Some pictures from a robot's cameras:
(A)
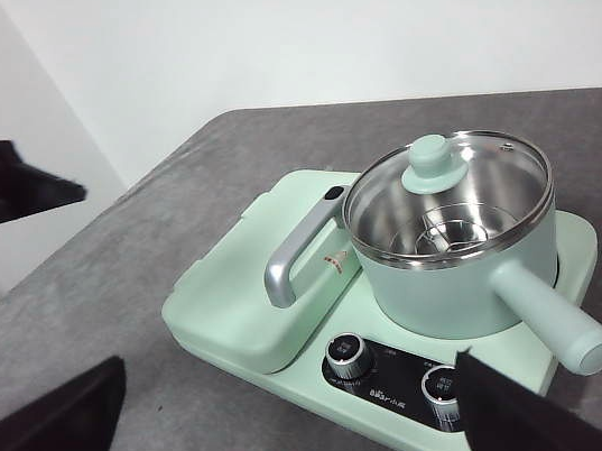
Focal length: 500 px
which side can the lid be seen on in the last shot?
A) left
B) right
B
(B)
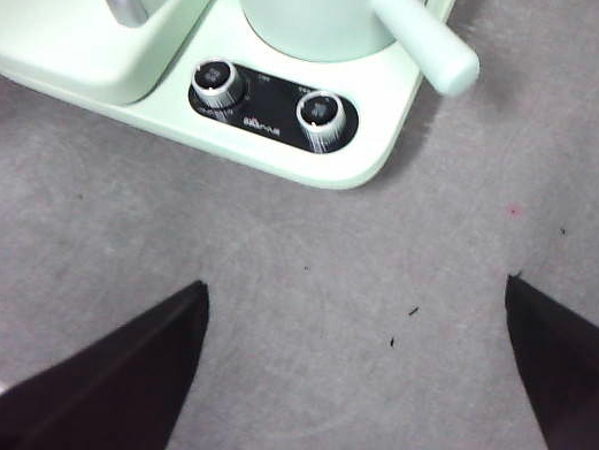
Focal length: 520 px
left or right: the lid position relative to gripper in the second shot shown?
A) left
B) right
A
